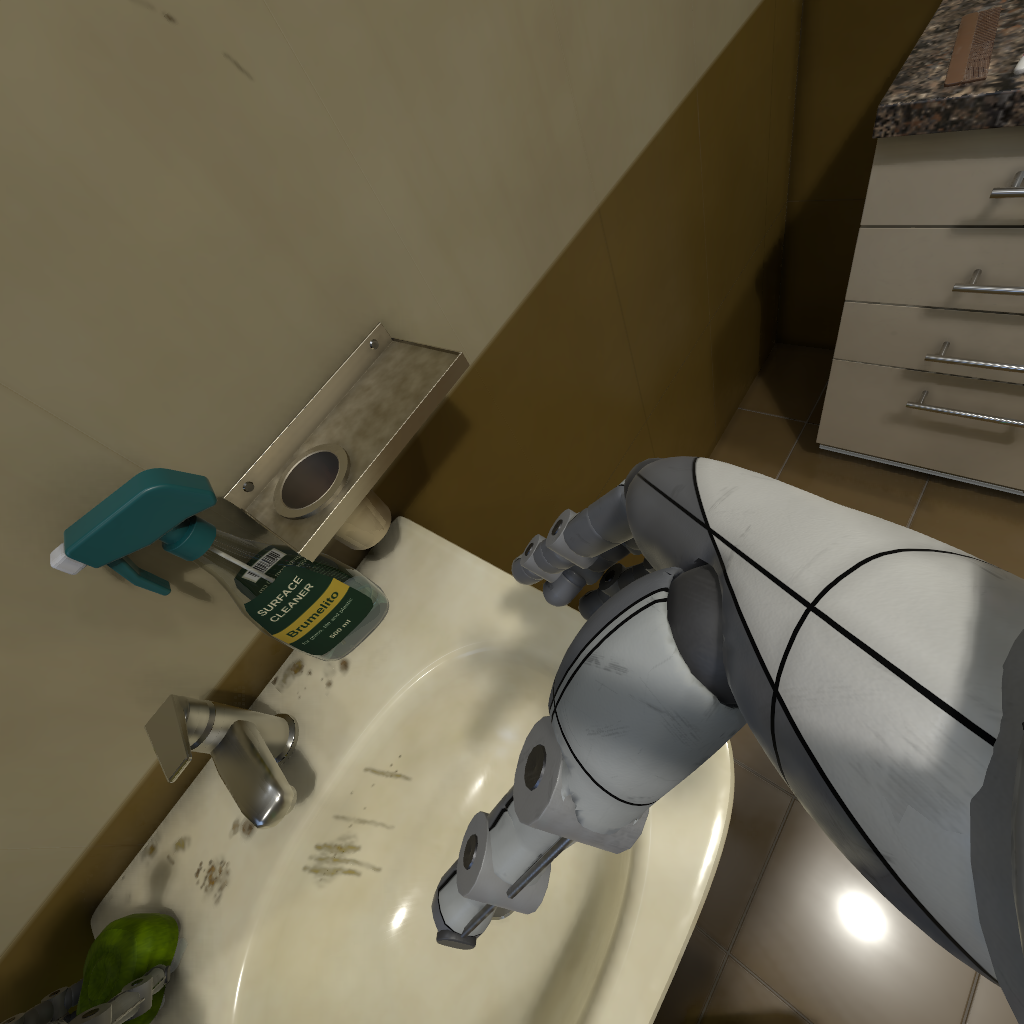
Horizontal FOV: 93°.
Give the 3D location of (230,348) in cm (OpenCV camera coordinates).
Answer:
(-22.3, -12.9, 38.3)

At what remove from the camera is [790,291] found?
4.556 ft

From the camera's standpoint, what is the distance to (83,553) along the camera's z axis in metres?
0.31

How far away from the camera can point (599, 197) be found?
0.66 meters

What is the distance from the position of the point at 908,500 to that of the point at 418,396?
1.28 metres

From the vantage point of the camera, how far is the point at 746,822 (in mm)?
976

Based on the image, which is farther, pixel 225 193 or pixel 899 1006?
pixel 899 1006

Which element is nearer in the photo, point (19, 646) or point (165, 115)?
point (165, 115)

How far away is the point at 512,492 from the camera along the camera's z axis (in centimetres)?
73.8

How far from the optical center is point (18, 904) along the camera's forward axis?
0.40 meters

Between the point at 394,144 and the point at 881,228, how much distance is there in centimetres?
77.9

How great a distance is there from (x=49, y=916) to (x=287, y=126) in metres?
0.69

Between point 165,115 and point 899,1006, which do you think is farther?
point 899,1006

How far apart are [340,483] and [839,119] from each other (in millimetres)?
1312

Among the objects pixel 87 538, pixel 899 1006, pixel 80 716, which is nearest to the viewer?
pixel 87 538

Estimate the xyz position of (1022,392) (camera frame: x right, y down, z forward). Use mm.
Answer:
(894, -209, 849)

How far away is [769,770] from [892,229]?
1.01 m

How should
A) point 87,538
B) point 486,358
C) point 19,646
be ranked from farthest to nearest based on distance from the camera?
point 486,358, point 19,646, point 87,538

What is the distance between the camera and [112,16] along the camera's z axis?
0.28m

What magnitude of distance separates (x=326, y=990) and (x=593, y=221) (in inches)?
34.99

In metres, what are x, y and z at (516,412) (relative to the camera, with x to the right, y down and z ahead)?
(0.006, -0.140, 0.680)

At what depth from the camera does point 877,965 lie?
0.82 metres

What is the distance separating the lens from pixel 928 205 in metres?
0.71
